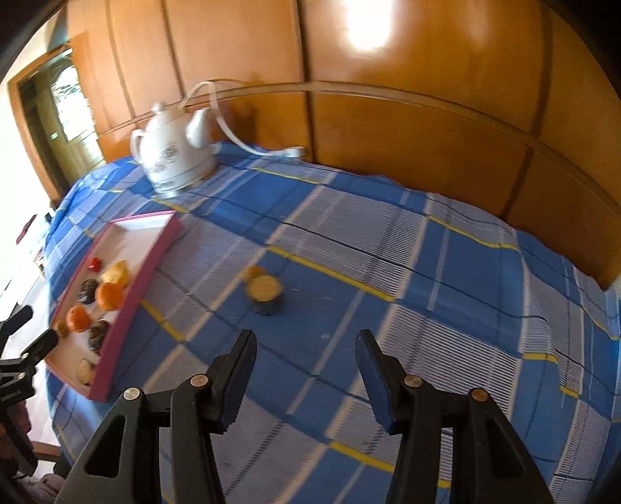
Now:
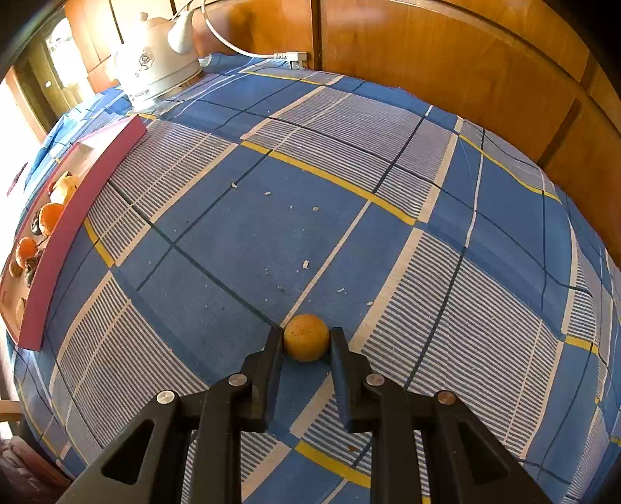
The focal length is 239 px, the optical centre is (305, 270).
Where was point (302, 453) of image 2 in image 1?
[334, 448]
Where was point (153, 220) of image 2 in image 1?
[212, 309]
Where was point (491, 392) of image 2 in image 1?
hidden
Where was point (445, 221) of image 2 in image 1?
[415, 294]
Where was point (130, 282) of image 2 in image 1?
[200, 353]
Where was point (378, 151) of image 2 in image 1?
[367, 248]
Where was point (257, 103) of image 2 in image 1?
[274, 207]
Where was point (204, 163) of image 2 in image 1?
[242, 264]
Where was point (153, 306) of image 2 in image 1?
hidden
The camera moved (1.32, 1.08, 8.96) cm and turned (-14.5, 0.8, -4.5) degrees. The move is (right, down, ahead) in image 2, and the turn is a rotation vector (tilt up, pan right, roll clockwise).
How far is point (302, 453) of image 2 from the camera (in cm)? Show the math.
In image 1: (334, 448)
Lens distortion: too large to triangulate
Depth ≈ 9.5 cm
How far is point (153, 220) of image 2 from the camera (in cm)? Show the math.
In image 1: (212, 309)
Lens distortion: too large to triangulate
Depth ≈ 15.8 cm
